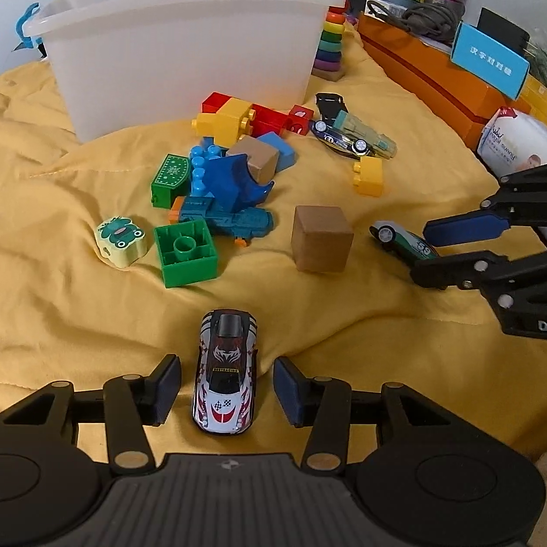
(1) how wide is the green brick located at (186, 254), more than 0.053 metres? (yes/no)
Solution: no
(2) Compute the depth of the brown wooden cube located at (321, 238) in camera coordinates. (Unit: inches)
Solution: about 6.4 inches
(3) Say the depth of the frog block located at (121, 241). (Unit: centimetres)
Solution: about 17.6 centimetres
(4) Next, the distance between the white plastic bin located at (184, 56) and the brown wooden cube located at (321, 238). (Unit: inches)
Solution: about 7.2 inches
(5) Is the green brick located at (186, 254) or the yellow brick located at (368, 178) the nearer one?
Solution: the green brick
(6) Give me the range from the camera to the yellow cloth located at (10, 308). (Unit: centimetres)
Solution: about 16.1 centimetres
